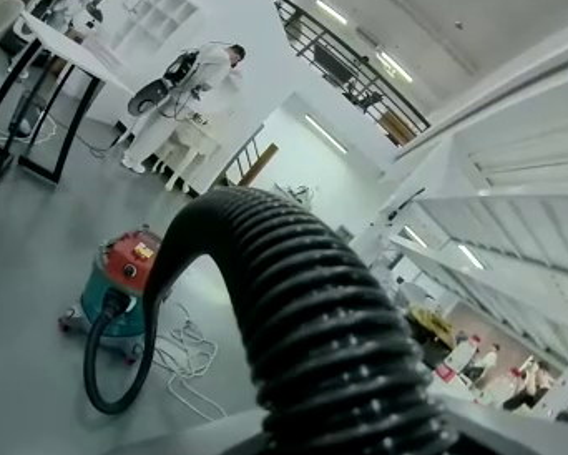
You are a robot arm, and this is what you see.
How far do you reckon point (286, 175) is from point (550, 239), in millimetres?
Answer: Approximately 5435 mm.
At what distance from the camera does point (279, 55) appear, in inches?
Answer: Approximately 126.1 in.
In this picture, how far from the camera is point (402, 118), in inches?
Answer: Approximately 188.4 in.
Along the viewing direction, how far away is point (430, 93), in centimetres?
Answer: Approximately 667.2 cm.
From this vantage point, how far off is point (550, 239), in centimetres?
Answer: Approximately 73.9 cm.
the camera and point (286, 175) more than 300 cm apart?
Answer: Yes.
